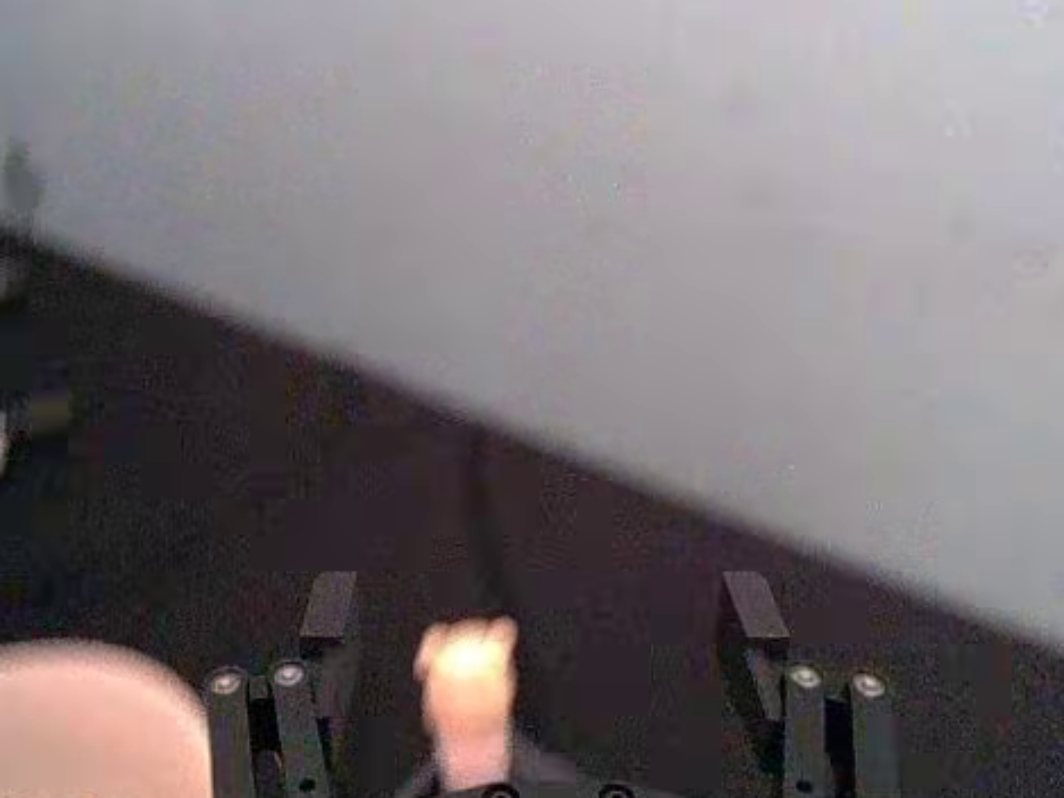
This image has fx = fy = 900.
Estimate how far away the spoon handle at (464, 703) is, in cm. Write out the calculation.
True span ≈ 2.0 cm
Edges: (423, 703), (513, 703)
Span in pixels = 513 − 423 = 90 px
Distance = focal length × true span ÷ span in pixels = 900 × 2.0 ÷ 90 = 20.0 cm
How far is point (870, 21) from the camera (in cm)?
36.5
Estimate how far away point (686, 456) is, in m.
0.495
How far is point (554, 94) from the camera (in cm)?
45.7
